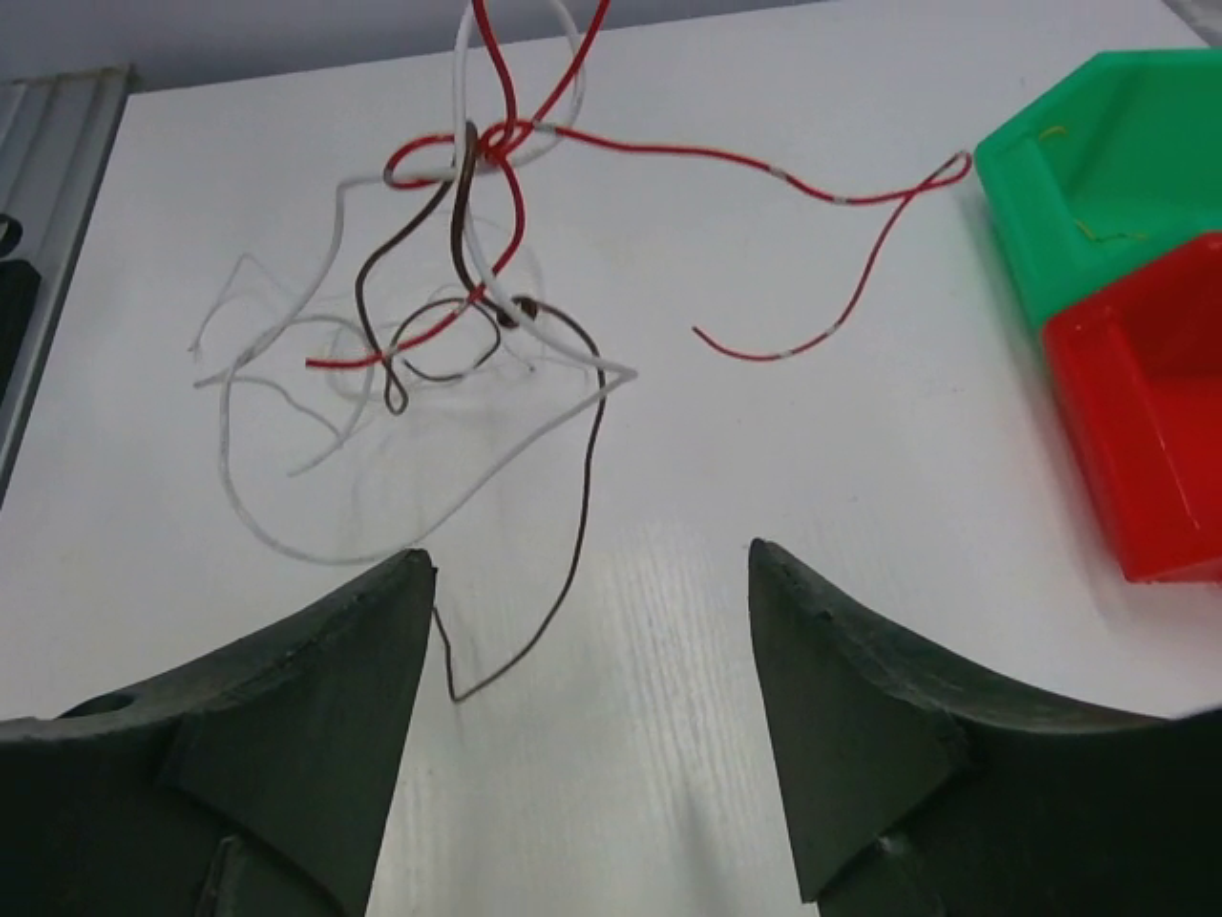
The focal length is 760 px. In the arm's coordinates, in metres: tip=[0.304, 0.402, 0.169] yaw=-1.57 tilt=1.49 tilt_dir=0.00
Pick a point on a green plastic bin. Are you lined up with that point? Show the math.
Green plastic bin: pixel (1100, 176)
Going straight down, the gripper lands at: (604, 750)
Offset right in the picture: about 0.256 m
Offset up in the picture: about 0.272 m
Picture right, in the arm's axes = (cos(yaw), sin(yaw)) = (cos(-1.57), sin(-1.57)) = (0.001, -1.000)
Picture up, in the arm's axes = (-sin(yaw), cos(yaw)) = (1.000, 0.001)
Move = offset right * picture right + offset up * picture up = 0.256 * (0.001, -1.000) + 0.272 * (1.000, 0.001) = (0.272, -0.256) m
Target = tip + move = (0.304, 0.402) + (0.272, -0.256) = (0.576, 0.146) m
Length of the move = sqrt(0.272^2 + (-0.256)^2) = 0.374 m
Lined up (within 0.02 m)? 0.374 >= 0.02, so no
